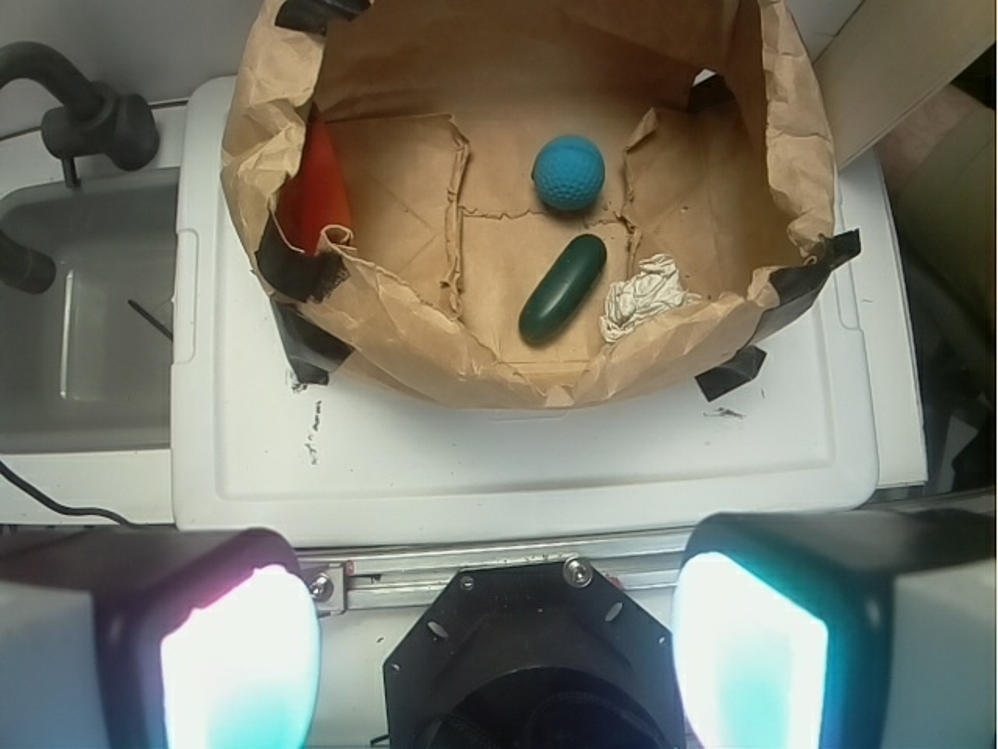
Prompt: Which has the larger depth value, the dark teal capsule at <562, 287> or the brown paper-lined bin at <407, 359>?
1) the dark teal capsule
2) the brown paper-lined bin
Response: 1) the dark teal capsule

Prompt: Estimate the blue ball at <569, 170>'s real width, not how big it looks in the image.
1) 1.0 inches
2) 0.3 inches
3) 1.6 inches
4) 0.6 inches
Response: 3) 1.6 inches

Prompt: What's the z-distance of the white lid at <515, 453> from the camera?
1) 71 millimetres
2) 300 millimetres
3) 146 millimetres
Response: 2) 300 millimetres

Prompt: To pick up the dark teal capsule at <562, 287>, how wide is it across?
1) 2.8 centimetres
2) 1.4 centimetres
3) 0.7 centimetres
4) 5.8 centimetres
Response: 1) 2.8 centimetres

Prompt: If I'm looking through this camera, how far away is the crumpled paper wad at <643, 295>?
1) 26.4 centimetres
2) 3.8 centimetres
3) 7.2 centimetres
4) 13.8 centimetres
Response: 1) 26.4 centimetres

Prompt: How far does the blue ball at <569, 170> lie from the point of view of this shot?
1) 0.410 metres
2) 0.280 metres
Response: 2) 0.280 metres

